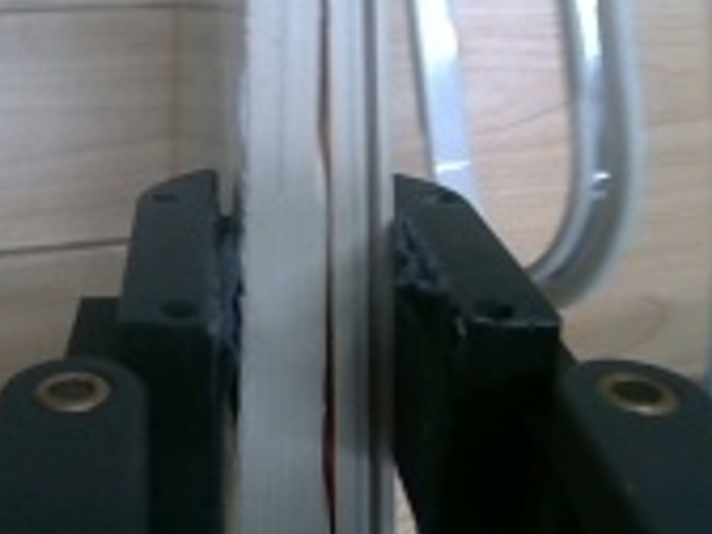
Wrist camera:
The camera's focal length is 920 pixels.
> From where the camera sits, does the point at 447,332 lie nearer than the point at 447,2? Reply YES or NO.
YES
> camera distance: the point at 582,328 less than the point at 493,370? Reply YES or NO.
NO
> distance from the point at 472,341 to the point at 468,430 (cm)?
0.8 cm
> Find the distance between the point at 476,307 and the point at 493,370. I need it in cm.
0.6 cm
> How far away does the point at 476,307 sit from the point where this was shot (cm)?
8.3 cm
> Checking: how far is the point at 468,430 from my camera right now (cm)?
8.3 cm
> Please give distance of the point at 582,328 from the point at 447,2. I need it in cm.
9.4 cm
